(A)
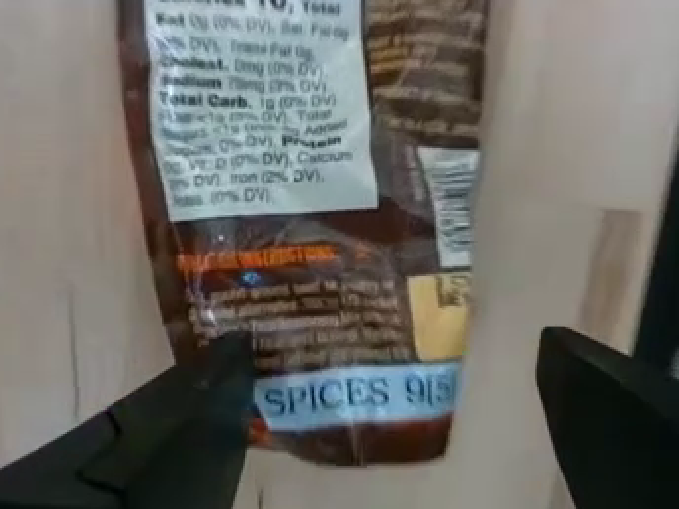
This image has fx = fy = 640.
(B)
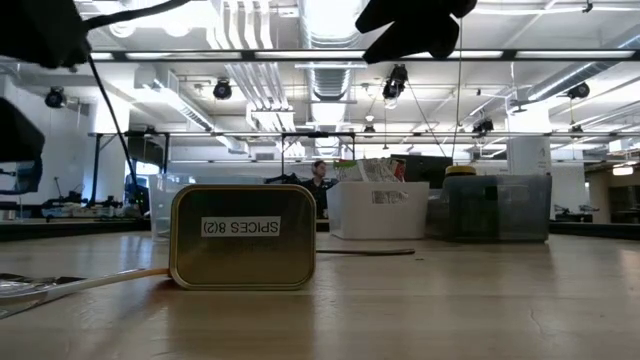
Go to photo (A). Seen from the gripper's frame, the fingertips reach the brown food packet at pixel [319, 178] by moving one centimetre to the left, three centimetres up and one centimetre forward.
